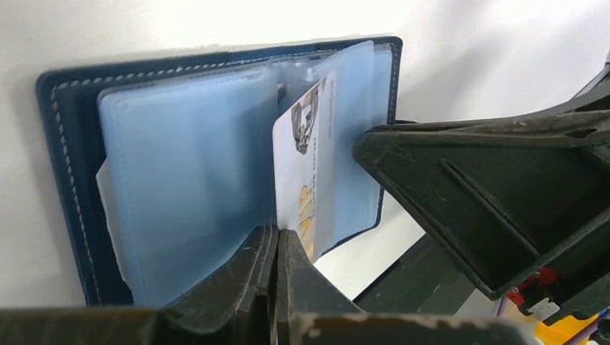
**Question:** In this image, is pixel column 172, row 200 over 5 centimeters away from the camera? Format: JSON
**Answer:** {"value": true}

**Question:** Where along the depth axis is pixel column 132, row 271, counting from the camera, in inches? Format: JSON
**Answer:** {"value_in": 4.9}

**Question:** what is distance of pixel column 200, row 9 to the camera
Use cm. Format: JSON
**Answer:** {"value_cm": 12.8}

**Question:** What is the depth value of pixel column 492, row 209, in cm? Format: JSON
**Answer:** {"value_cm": 15.5}

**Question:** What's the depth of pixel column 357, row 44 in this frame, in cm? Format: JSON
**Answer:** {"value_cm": 17.5}

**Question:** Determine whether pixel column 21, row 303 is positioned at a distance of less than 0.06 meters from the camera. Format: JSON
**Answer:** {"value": false}

